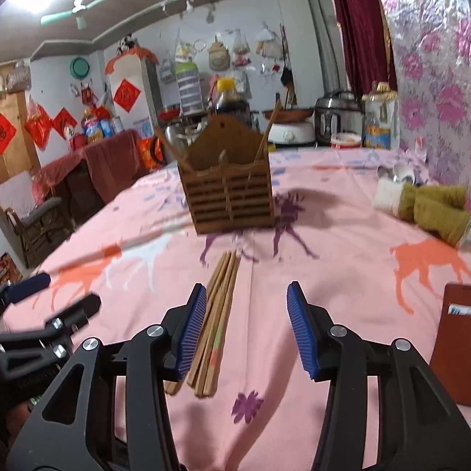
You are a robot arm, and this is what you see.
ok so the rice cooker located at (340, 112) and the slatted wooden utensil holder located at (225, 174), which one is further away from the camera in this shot The more distant is the rice cooker.
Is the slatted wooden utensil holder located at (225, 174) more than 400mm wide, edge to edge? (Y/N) N
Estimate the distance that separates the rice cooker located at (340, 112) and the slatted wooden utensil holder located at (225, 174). 0.787m
